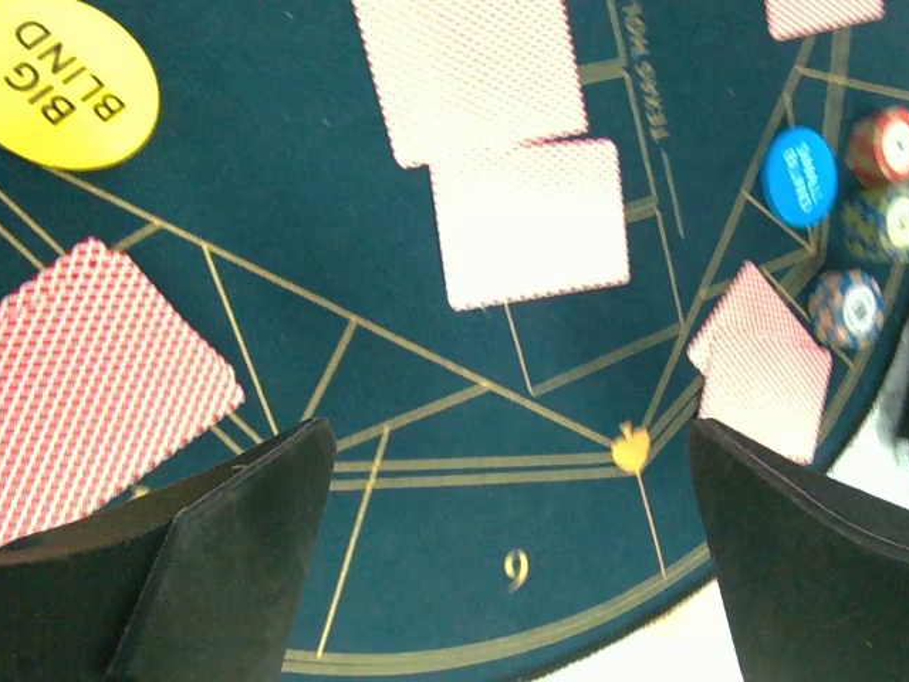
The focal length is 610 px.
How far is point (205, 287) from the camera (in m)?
0.210
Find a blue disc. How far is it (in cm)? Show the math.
Position in the image: (797, 166)
Edge pixels: (799, 128), (799, 226)
Apparent size = 226 - 128 = 98 px
Real size ~ 5.1 cm
Depth = focal length * real size / apparent size = 610 * 5.1 / 98 = 31.7 cm
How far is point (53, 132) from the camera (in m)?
0.184
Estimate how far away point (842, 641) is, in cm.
7.9
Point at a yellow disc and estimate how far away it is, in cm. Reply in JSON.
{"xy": [53, 77], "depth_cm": 18.3}
